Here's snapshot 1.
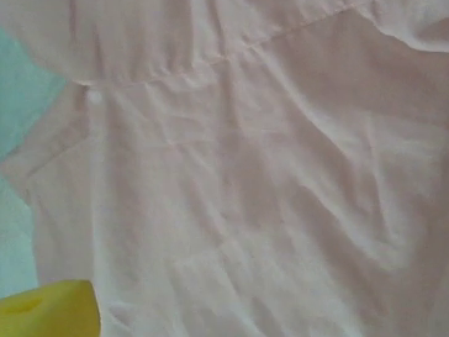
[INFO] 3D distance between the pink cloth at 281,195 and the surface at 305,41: 77 mm
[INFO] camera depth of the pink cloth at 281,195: 242 mm
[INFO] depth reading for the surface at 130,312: 382 mm
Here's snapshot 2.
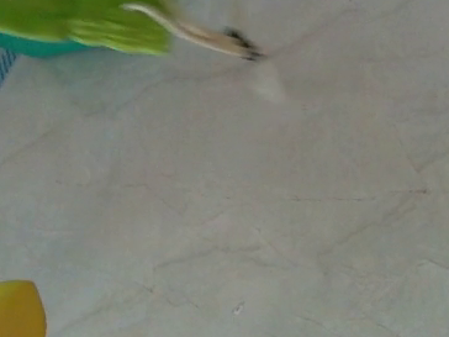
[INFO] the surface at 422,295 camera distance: 297 mm
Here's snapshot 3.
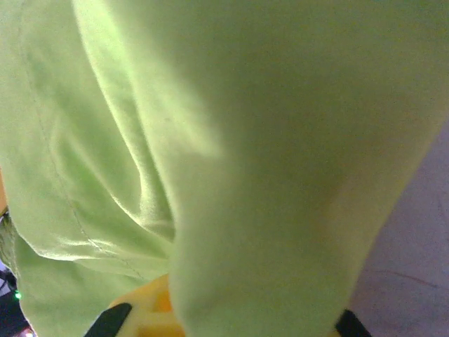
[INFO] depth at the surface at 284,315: 59 mm
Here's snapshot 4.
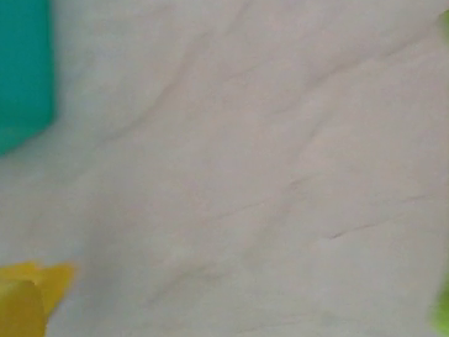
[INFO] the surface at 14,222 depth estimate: 748 mm
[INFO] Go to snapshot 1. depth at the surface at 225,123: 259 mm
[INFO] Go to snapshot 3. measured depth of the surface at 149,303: 68 mm
